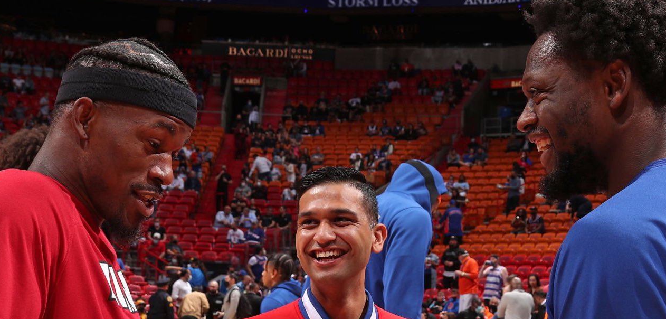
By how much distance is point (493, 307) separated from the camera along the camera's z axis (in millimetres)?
12656

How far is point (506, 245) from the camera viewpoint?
1788 centimetres

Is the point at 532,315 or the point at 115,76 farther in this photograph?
the point at 532,315

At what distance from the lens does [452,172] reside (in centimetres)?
2318

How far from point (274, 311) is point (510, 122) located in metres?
23.8

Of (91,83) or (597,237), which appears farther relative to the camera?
(91,83)

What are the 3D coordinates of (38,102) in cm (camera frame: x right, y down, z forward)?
(-881, -171, 2563)

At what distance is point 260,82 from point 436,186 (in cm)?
2534

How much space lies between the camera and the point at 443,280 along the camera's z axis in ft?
47.2

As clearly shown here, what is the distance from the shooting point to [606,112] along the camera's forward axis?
1.66 m

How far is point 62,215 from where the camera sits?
169 centimetres

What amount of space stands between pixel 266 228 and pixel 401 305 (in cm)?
1552

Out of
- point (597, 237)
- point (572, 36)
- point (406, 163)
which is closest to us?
point (597, 237)

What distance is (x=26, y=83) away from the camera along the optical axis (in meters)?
26.2

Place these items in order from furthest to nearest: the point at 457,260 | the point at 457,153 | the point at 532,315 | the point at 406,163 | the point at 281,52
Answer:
the point at 281,52, the point at 457,153, the point at 457,260, the point at 532,315, the point at 406,163

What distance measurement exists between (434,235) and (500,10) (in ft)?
43.2

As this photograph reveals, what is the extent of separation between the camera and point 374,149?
78.8ft

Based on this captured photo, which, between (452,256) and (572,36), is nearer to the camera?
(572,36)

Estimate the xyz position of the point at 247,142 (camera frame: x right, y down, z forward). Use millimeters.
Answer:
(-2570, -498, 25533)

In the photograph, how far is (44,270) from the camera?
1607 millimetres

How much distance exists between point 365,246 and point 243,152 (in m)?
22.7

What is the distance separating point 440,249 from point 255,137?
28.0 feet

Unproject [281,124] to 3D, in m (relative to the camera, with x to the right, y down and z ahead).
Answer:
(-1.57, -1.06, 26.06)
